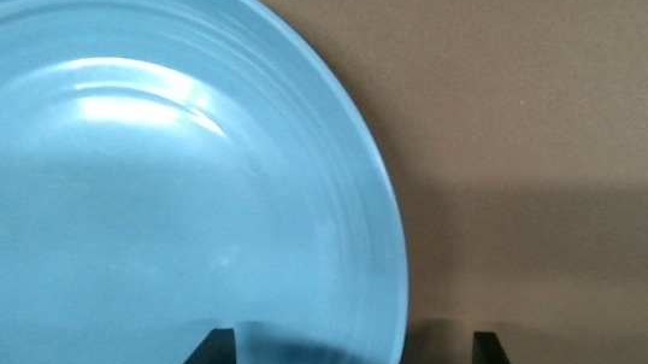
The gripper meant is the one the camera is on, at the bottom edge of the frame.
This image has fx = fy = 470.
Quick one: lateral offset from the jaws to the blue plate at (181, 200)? left: 0.058m
